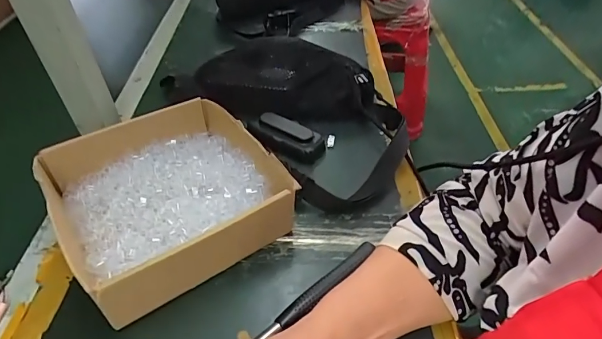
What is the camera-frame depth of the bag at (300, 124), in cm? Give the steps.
Edge pixels: (210, 58), (388, 185)
Real span across the line of sight ≈ 30.1 cm
Span in pixels = sqrt((388 - 210)^2 + (185 - 58)^2) = 219 px
Focal length ≈ 400 px
Depth = focal length * real span / span in pixels = 400 * 30.1 / 219 = 55.0 cm
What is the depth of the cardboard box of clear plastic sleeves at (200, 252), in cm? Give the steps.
Edge pixels: (71, 273), (276, 157)
Real span across the line of sight ≈ 25.7 cm
Span in pixels = sqrt((276 - 71)^2 + (273 - 157)^2) = 236 px
Depth = focal length * real span / span in pixels = 400 * 25.7 / 236 = 43.6 cm
